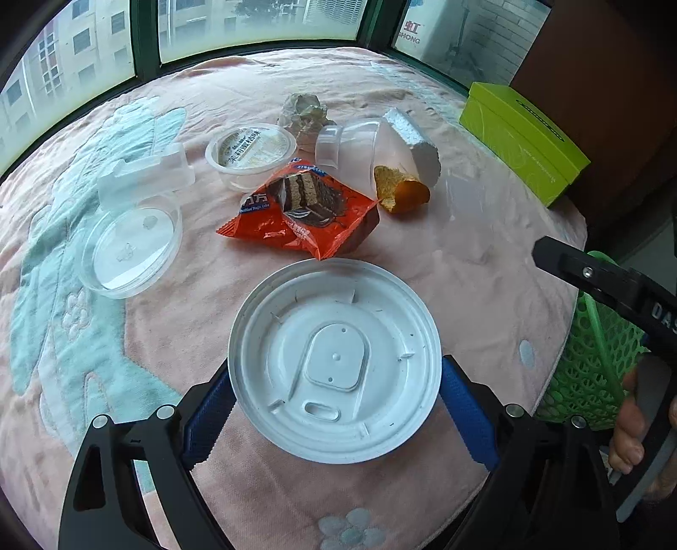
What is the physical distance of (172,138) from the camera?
207mm

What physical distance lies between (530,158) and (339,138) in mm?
300

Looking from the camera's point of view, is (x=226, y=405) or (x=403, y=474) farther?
(x=403, y=474)

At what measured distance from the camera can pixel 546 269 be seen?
109 mm

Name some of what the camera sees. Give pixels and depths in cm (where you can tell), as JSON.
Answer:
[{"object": "orange snack wrapper", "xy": [305, 212], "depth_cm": 13.6}, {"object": "white cup lid", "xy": [334, 360], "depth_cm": 11.2}, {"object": "pudding cup", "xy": [251, 152], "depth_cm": 17.0}, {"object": "clear round lid", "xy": [131, 250]}, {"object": "pink cloth", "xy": [466, 262], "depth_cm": 19.3}, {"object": "foam block", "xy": [413, 142], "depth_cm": 16.7}]

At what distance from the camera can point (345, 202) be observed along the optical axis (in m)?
0.139

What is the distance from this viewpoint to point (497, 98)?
0.249 metres

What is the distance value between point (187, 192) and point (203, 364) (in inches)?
5.46

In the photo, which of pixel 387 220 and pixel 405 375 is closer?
pixel 405 375

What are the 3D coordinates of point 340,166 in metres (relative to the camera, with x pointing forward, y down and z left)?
(0.188, -0.095, -0.002)

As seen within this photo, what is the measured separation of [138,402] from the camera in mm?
107

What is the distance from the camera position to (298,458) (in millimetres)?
115

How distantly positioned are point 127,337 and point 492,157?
46.6cm

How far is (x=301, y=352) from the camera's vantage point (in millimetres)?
113

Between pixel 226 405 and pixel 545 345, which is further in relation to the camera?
pixel 545 345

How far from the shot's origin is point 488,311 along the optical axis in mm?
176

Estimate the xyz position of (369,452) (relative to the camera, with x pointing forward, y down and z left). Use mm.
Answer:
(87, 64, -12)

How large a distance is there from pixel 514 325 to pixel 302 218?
181 millimetres
